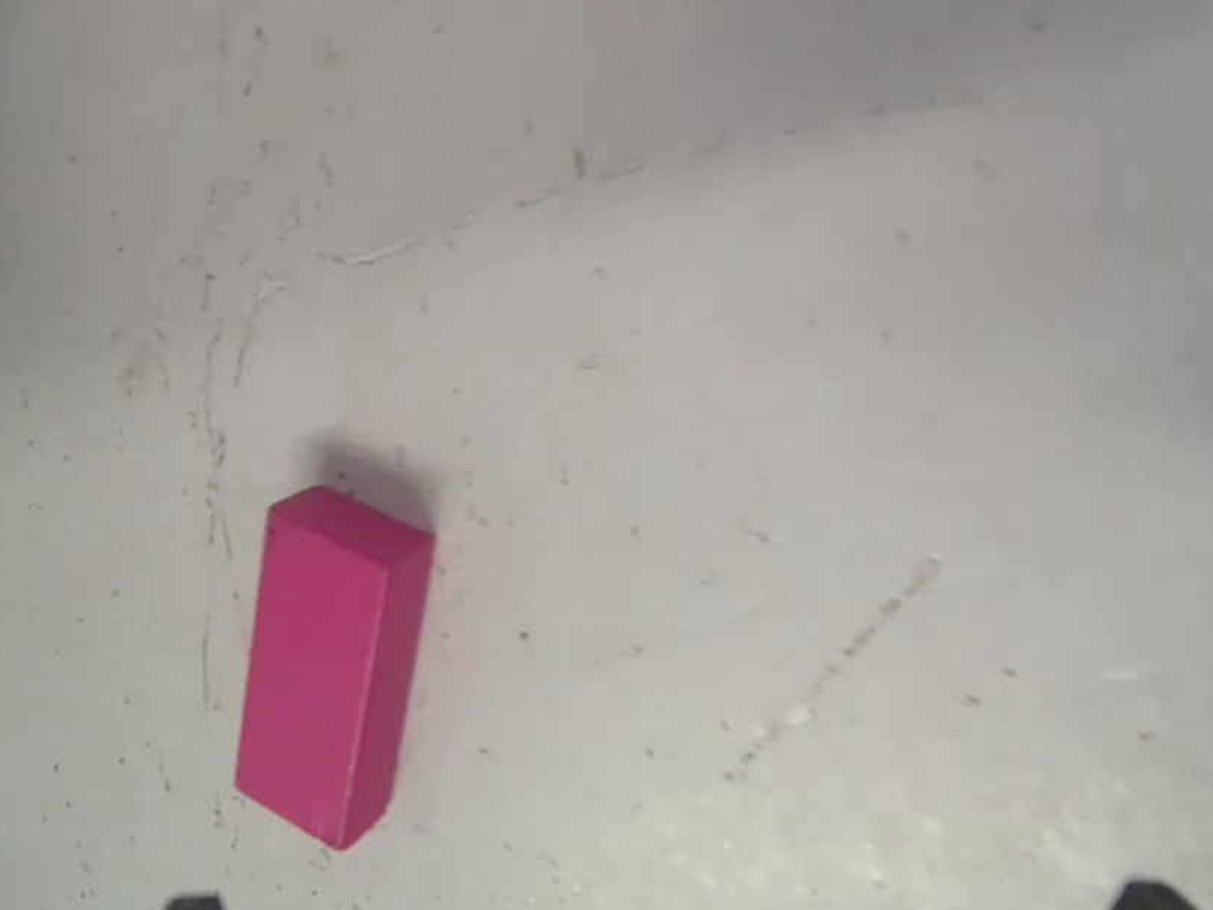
Q: width of the magenta block at (347,562), in cm? Round it. Number only.
A: 3
Q: From the camera, how far is the magenta block at (347,562), in cm? Round it. Number only.
A: 18
Q: The magenta block at (347,562) — real length, in cm? Round it. Number only.
A: 6
